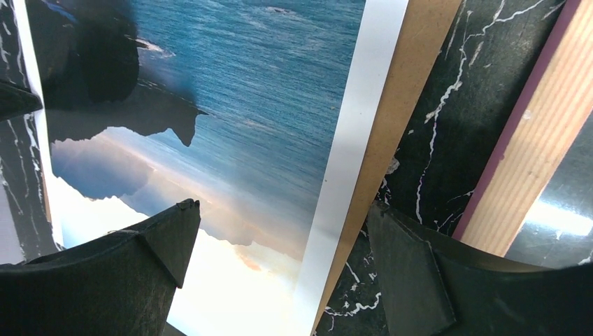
**Question:** how much further does the gripper need to advance to be level with the brown backing board at column 429, row 17
Round it.
**Answer:** ~0.04 m

**Question:** Horizontal alignment with the brown backing board at column 429, row 17 requires moving which way, left or right?
**Answer:** right

